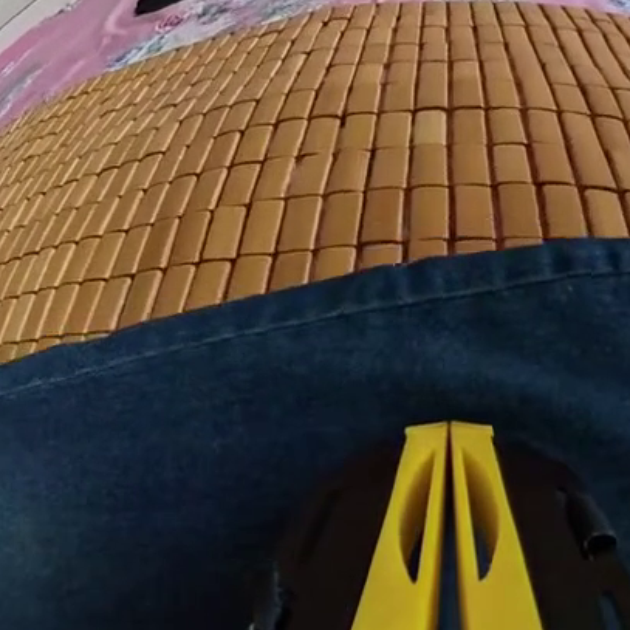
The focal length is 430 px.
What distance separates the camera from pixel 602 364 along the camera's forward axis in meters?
0.150

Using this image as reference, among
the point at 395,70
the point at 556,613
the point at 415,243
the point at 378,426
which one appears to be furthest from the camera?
the point at 395,70

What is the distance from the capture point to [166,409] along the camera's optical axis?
0.664ft

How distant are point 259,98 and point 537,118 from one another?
223 mm

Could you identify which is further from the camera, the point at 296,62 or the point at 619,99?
the point at 296,62

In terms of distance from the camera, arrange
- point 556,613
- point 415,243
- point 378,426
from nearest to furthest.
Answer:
point 556,613, point 378,426, point 415,243

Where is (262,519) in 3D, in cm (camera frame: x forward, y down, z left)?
(15.9, 7.7, 2.4)

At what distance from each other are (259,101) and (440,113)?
0.154m

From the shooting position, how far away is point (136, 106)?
442 mm

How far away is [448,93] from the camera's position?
300 millimetres

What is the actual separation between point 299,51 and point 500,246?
0.310 meters

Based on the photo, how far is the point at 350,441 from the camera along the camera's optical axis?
0.164 m

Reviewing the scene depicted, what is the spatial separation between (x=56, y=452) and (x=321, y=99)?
11.56 inches

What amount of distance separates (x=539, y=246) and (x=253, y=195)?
18.0cm

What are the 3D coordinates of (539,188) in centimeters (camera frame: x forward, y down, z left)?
(22.7, -7.9, -12.3)

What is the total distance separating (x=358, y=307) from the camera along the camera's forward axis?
0.199 meters

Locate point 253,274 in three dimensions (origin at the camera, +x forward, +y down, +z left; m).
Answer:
(0.248, -0.023, 0.035)

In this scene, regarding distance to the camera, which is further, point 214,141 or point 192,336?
point 214,141

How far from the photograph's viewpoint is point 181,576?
15.7cm

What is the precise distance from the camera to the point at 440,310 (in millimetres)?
186

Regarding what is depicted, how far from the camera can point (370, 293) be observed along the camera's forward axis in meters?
0.202

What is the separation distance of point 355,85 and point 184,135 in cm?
14.2

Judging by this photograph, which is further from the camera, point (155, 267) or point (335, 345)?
point (155, 267)
